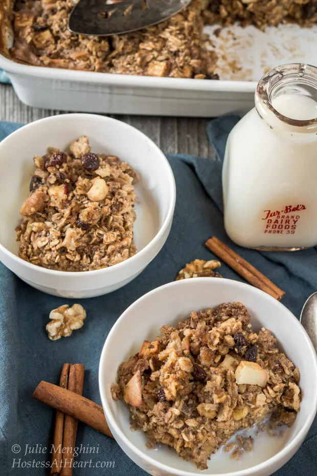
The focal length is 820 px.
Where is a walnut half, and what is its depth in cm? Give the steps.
Pixel: (65, 321)
Edge pixels: (47, 334), (83, 308)
Size in pixels = sqrt((83 - 47)**2 + (334 - 308)**2) = 44 px
Physical size ~ 2.9 cm
Distance from the camera = focal length * physical size / size in pixels = 820 * 2.9 / 44 = 54.0 cm
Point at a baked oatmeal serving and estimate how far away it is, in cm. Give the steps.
Pixel: (207, 382)
Edge pixels: (115, 399), (295, 365)
Size in pixels = sqrt((295 - 115)**2 + (399 - 365)**2) = 183 px
Physical size ~ 10.8 cm
Distance from the camera = focal length * physical size / size in pixels = 820 * 10.8 / 183 = 48.4 cm
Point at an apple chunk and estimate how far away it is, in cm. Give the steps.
Pixel: (134, 390)
Edge pixels: (132, 405), (138, 370)
Size in pixels = sqrt((138 - 132)**2 + (405 - 370)**2) = 36 px
Physical size ~ 2.1 cm
Distance from the camera = focal length * physical size / size in pixels = 820 * 2.1 / 36 = 47.8 cm
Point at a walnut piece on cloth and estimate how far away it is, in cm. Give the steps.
Pixel: (199, 269)
Edge pixels: (177, 274), (221, 265)
Size in pixels = sqrt((221 - 177)**2 + (274 - 265)**2) = 45 px
Physical size ~ 3.1 cm
Distance from the camera = focal length * physical size / size in pixels = 820 * 3.1 / 45 = 56.5 cm
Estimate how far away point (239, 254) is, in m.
0.586
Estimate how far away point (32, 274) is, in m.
0.514
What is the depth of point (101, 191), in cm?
53.4
